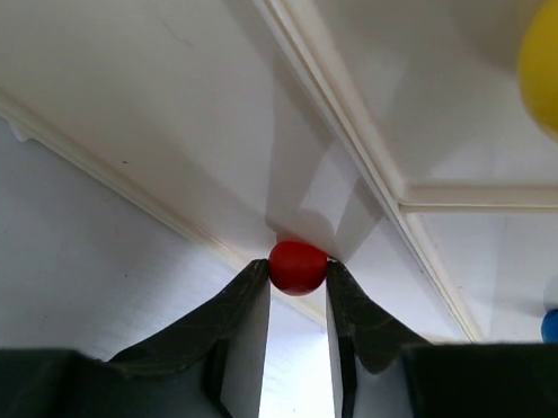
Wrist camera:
I'm trying to figure out if pixel (65, 30) or pixel (295, 277) is closer to the camera. Which?
Pixel (65, 30).
Which is the far one, pixel (23, 209) or pixel (321, 168)?
Pixel (23, 209).
Quick one: depth of pixel (356, 82), in centimeters?
6.2 centimeters.
I'd like the distance from the camera to pixel (132, 124). In centimeters, please.
9.3 centimeters.
How far into the scene is pixel (237, 163), counting from the camera, in centimeters?
9.6 centimeters.
I'm wondering how far pixel (237, 163) is from pixel (356, 82). In centimeters, please.
4.0 centimeters.
